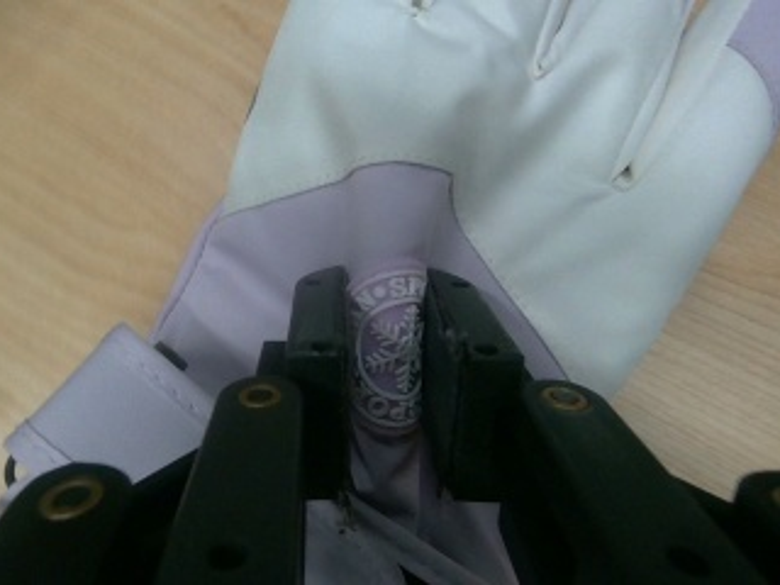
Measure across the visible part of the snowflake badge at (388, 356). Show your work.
True span ~ 2.9 cm
Edge pixels: (388, 271), (388, 427)
Span in pixels = 427 - 271 = 156 px
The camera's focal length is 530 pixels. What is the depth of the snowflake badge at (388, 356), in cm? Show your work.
Depth = focal length * true span / span in pixels = 530 * 2.9 / 156 = 9.9 cm
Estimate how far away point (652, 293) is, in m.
0.13
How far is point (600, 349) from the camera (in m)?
0.13
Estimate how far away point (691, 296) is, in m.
0.16
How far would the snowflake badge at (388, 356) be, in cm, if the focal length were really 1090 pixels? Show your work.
Depth = focal length * true span / span in pixels = 1090 * 2.9 / 156 = 20.3 cm
